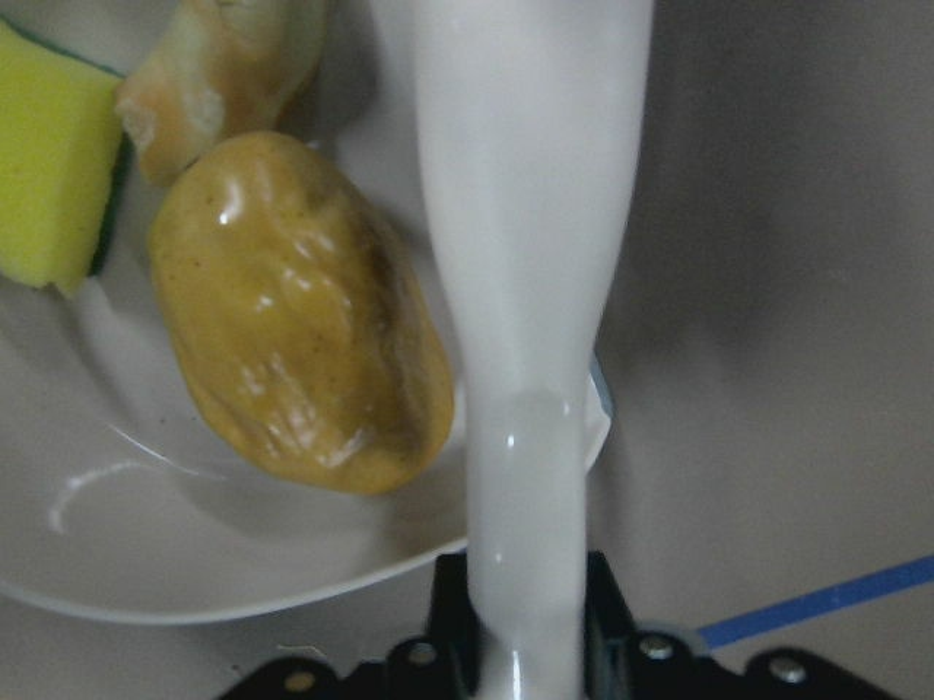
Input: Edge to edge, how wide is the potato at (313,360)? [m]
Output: 0.064 m
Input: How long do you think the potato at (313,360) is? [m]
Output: 0.097 m
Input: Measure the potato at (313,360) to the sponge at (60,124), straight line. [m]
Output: 0.097 m
